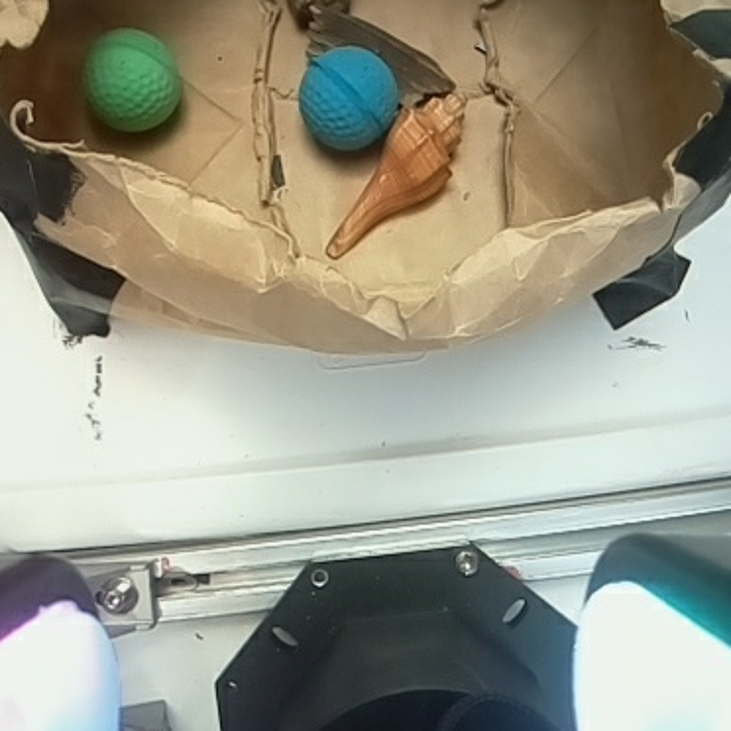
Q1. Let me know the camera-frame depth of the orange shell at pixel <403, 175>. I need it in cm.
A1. 26.9

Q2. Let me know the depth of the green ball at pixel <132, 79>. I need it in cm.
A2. 25.3

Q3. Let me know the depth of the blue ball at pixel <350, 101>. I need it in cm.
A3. 25.1

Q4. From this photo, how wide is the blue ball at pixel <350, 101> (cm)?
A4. 4.0

